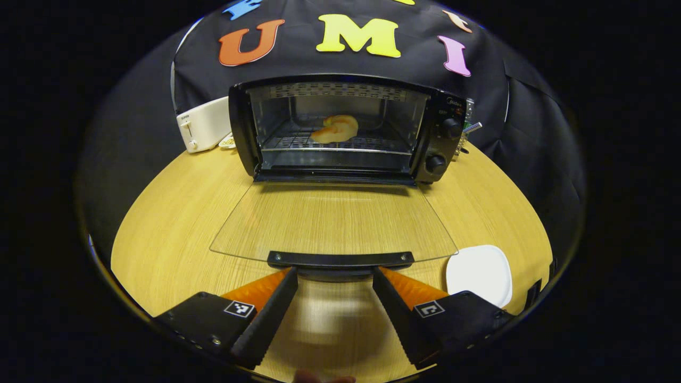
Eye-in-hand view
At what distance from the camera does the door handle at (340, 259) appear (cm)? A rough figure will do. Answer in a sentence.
The door handle at (340, 259) is at a depth of 15 cm.

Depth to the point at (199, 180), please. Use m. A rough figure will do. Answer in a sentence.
The camera is separated from the point at (199, 180) by 0.28 m.

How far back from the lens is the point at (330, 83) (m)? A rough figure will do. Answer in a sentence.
From the lens, the point at (330, 83) is about 0.15 m away.

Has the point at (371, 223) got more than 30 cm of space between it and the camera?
no

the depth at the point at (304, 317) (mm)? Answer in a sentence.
The estimated depth of the point at (304, 317) from the camera is 130 mm.

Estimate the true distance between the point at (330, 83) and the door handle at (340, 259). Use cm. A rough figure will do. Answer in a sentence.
The estimated distance from the door handle at (340, 259) to the point at (330, 83) is 22 cm.

